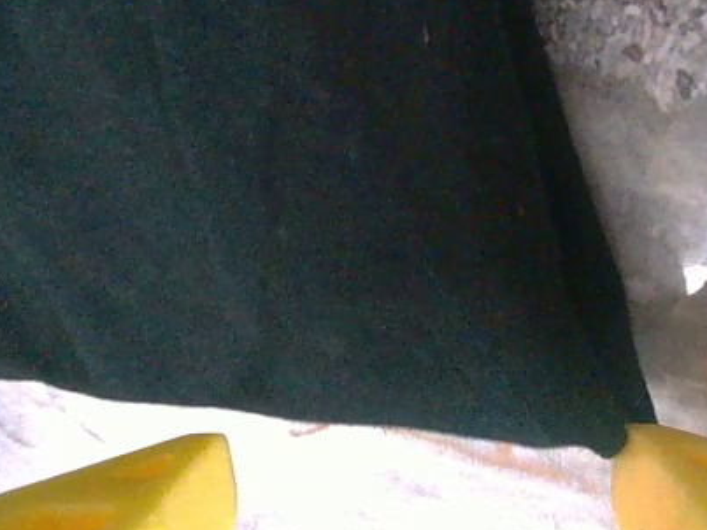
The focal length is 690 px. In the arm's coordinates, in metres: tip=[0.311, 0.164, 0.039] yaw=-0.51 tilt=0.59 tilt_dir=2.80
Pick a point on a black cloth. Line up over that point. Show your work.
Black cloth: pixel (213, 139)
Going straight down, the gripper lands at: (474, 396)
Gap right in the picture ≈ -0.048 m
Gap up in the picture ≈ 0.032 m
Picture right, in the arm's axes = (cos(yaw), sin(yaw)) = (cos(-0.51), sin(-0.51)) = (0.873, -0.488)
Picture up, in the arm's axes = (-sin(yaw), cos(yaw)) = (0.488, 0.873)
Move = gap right × picture right + gap up × picture up = -0.048 × (0.873, -0.488) + 0.032 × (0.488, 0.873) = (-0.026, 0.051) m
Goal = tip + move = (0.311, 0.164) + (-0.026, 0.051) = (0.285, 0.215) m
Length of the move = √((-0.026)² + 0.051²) = 0.057 m
Lined up before moving (within 0.02 m)? 0.057 ≥ 0.02, so no
